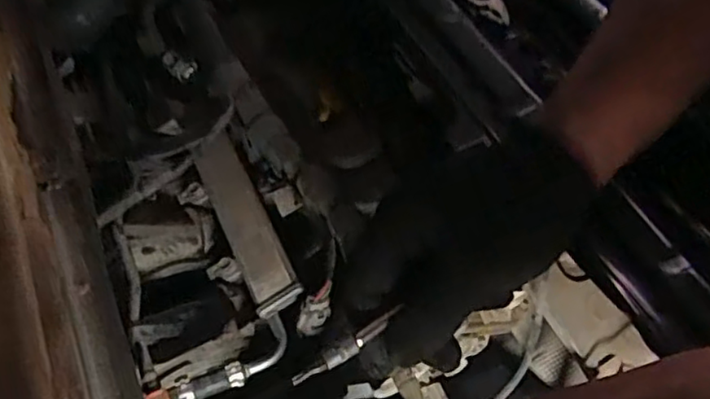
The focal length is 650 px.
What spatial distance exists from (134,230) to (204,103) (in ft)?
0.490

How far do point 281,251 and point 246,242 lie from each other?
28 millimetres

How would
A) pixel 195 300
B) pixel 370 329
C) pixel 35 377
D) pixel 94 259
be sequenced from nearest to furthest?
pixel 35 377 → pixel 370 329 → pixel 94 259 → pixel 195 300

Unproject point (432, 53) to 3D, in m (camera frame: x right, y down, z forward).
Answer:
(0.057, -0.108, 0.475)

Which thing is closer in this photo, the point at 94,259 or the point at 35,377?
the point at 35,377

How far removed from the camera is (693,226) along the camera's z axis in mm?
370

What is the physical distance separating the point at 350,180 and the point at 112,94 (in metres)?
0.307

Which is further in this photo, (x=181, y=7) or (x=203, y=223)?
(x=181, y=7)

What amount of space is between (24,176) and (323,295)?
184mm

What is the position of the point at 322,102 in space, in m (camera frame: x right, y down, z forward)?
(-0.025, -0.078, 0.529)

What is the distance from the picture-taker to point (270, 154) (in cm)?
50.3

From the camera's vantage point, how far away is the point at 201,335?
465mm

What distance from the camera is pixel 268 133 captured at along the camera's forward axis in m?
0.509

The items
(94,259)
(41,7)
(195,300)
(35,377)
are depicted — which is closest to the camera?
(35,377)

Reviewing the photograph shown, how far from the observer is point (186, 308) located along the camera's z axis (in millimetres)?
477

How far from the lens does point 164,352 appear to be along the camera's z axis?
0.450 meters

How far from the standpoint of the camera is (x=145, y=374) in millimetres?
417

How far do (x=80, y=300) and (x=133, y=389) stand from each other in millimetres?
63

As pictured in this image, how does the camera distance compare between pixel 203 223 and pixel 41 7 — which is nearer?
pixel 203 223

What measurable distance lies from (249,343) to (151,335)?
65 mm

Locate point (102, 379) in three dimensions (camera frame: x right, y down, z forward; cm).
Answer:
(-13.7, 9.8, 37.4)

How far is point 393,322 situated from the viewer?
12.91 inches

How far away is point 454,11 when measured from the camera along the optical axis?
1.597 feet
